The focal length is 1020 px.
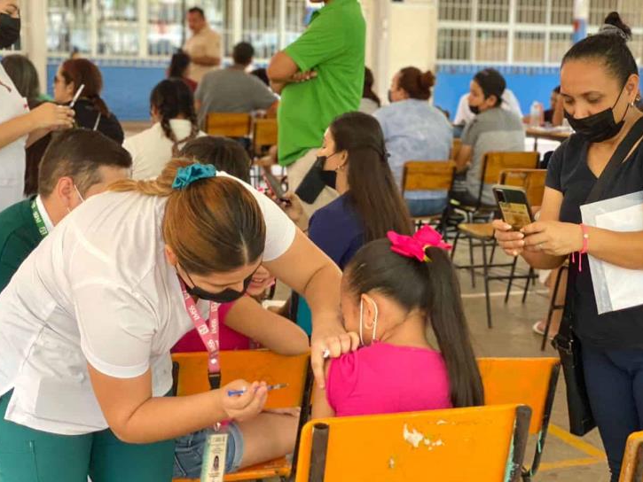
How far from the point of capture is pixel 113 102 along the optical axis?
53.8 ft

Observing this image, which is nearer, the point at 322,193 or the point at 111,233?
the point at 111,233

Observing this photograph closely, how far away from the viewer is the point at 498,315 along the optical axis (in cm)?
570

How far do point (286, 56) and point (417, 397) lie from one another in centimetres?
266

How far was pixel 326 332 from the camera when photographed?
2.05m

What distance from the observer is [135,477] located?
6.90 feet

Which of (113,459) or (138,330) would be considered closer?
(138,330)

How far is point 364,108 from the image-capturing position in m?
7.41

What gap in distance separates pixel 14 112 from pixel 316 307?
179 cm

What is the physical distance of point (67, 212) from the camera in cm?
233

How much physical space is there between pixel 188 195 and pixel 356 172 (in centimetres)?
169

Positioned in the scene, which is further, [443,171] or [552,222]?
[443,171]

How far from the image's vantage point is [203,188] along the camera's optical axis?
68.9 inches

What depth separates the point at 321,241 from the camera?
10.9ft

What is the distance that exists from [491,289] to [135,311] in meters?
4.87

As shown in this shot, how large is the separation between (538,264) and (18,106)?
77.4 inches

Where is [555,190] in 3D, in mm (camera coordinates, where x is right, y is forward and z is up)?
(559, 2411, 122)

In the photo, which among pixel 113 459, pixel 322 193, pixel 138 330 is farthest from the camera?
pixel 322 193

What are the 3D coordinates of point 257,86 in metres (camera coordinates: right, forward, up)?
(-0.53, 8.42, 1.28)

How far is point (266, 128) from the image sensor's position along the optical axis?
26.3 ft

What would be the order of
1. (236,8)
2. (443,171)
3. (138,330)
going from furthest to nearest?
(236,8), (443,171), (138,330)

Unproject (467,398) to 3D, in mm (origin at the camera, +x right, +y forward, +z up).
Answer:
(301, 2086, -324)

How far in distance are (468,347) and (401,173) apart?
4036 mm
